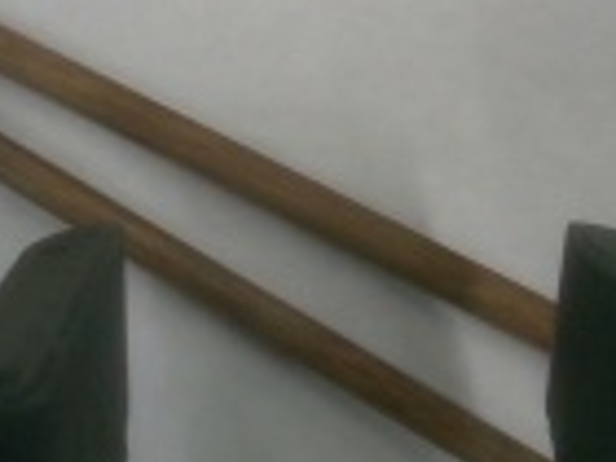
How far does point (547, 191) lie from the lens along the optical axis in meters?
0.135

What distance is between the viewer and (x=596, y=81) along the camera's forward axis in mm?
136

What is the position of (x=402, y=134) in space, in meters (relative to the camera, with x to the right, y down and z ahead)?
(0.013, -0.013, 0.132)

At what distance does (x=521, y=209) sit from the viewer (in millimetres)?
134

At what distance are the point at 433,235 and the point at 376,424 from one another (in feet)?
0.088

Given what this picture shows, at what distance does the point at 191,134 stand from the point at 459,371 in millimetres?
49

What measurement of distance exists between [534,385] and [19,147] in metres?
0.077

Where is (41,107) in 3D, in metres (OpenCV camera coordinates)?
(-0.035, -0.016, 0.124)

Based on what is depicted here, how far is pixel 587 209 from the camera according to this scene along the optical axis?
0.136 m

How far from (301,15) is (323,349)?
0.149 ft

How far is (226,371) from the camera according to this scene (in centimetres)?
12.8

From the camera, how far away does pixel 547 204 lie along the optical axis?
0.443ft

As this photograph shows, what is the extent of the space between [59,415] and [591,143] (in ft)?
0.300

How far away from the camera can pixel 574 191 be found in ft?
0.444

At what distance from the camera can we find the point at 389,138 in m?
0.131

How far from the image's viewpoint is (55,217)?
0.409 feet

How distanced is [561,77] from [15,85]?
7.4 centimetres

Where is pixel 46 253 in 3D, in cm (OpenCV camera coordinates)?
(-2.5, 0.2, 8.8)
